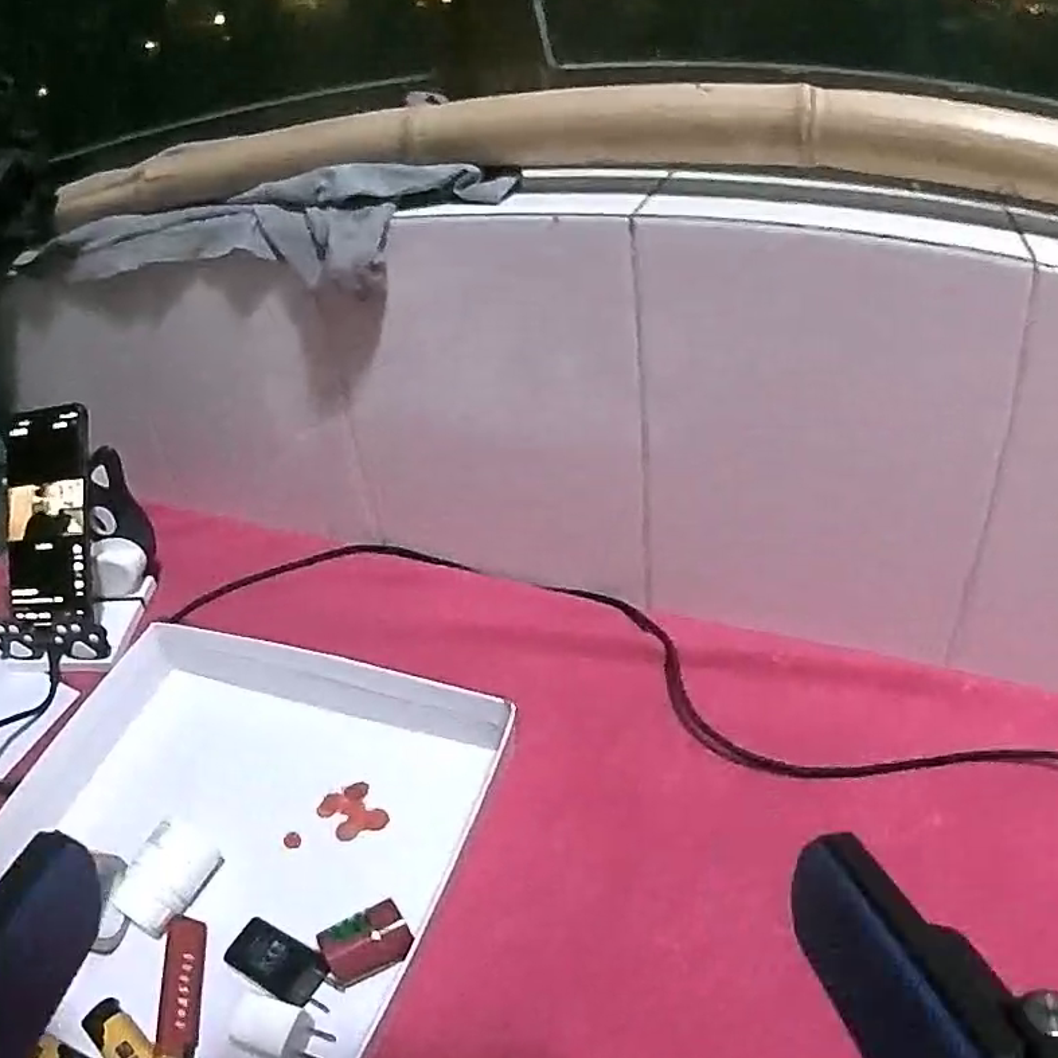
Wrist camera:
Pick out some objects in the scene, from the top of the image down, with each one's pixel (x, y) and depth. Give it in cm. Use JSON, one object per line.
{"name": "gray cloth", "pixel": [330, 225], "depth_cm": 43.1}
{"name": "black smartphone", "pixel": [46, 449], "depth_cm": 53.8}
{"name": "white plastic bottle", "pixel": [175, 862], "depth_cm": 38.8}

